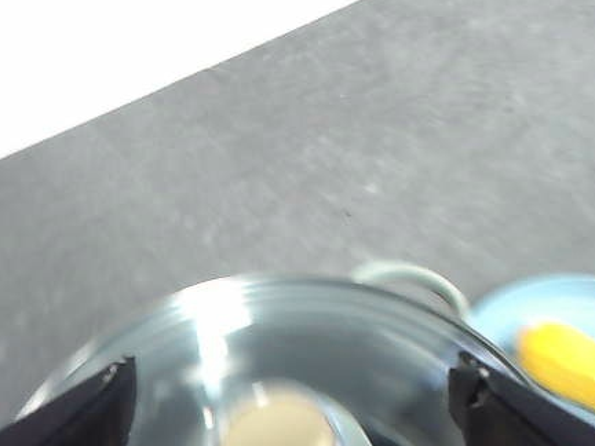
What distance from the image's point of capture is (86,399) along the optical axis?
106mm

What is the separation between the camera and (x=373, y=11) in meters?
0.812

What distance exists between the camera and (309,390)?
0.312m

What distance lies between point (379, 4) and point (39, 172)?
1.564 ft

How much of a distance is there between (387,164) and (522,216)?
0.432ft

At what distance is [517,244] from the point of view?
0.517 m

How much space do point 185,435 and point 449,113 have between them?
1.531 ft

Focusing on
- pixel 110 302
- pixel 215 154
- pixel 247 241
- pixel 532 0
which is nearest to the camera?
pixel 110 302

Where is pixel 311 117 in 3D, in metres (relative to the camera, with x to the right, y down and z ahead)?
(0.015, -0.109, 0.654)

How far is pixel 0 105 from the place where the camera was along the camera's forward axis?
0.604 m

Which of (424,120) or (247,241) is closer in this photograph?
(247,241)

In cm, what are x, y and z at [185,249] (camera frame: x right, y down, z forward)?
(-9.5, 2.3, 52.8)

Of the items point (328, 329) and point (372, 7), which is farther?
point (372, 7)

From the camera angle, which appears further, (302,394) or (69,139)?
(69,139)

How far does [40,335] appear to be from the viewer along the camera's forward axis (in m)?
0.473

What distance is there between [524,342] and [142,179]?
0.367 meters

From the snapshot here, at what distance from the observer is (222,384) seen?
0.300m

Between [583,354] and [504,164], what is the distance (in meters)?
0.238

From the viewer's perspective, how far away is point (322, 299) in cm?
31.0

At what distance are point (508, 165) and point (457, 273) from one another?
0.478 feet

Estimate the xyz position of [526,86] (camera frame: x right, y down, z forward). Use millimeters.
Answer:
(245, -146, 677)

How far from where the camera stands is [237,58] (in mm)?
747

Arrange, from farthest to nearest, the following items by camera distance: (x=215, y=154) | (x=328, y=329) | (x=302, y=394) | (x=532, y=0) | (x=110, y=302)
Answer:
(x=532, y=0)
(x=215, y=154)
(x=110, y=302)
(x=328, y=329)
(x=302, y=394)
